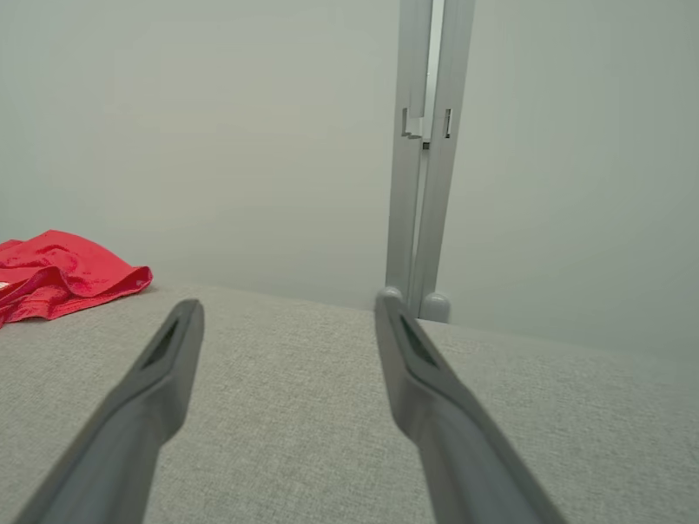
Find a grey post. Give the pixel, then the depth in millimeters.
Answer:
423,140, 591 millimeters
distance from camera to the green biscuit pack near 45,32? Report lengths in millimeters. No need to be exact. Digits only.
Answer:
Green biscuit pack not visible.
